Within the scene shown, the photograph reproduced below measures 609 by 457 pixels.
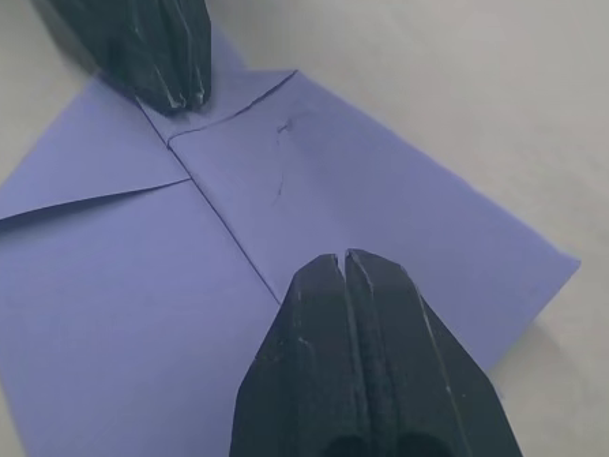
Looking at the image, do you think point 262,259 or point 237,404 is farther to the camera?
point 262,259

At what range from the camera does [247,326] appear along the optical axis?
0.098 m

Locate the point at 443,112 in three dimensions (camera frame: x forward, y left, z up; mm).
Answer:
(147, -38, 32)

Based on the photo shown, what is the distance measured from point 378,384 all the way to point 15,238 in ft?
0.244

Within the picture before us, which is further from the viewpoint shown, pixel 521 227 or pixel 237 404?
pixel 521 227

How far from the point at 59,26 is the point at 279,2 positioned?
0.064m

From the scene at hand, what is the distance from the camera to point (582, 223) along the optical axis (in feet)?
0.438

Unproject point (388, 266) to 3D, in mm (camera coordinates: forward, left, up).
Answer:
(86, -13, -6)

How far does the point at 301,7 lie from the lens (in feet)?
0.532

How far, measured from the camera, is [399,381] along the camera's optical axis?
0.062 meters

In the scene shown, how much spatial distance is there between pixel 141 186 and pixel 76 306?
0.094ft

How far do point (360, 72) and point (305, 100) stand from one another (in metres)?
0.027

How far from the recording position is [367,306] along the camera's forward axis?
0.073 metres

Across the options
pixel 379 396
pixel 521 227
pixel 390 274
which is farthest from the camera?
pixel 521 227

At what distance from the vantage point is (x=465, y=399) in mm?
63

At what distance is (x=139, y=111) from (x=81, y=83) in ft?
0.056

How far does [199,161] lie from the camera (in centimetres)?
11.7

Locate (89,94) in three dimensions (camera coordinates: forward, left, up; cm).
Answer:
(12.4, 5.1, 3.2)

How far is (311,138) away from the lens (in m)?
0.126

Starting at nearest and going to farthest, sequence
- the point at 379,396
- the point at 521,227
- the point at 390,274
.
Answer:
the point at 379,396 → the point at 390,274 → the point at 521,227

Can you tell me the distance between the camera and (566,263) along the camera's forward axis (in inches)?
4.21

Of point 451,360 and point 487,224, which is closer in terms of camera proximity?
point 451,360

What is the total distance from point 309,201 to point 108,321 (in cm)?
4.8
